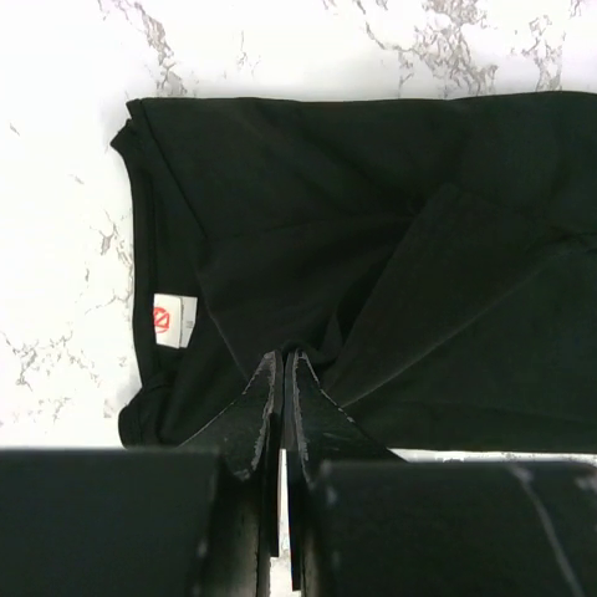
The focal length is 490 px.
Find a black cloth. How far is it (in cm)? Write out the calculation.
Position in the image: (470, 258)
Edges: (397, 101), (397, 445)
Size in the image = 445 − 101 = 344 px
Actual size ≈ 19.3 cm
Depth = focal length × actual size ÷ size in the image = 490 × 19.3 ÷ 344 = 27.5 cm
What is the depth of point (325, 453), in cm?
7.4
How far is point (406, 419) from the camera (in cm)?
28.0
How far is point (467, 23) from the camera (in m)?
0.265
